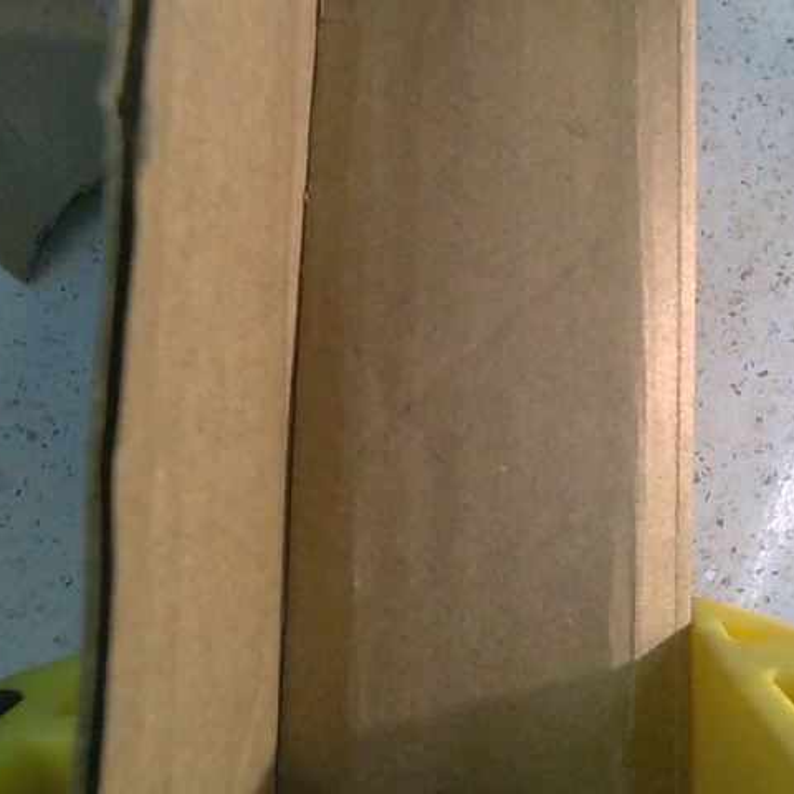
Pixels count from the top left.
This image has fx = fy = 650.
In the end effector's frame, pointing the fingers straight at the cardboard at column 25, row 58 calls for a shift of 0.181 m to the left and 0.077 m up.
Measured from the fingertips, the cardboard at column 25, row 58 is 0.287 m away.
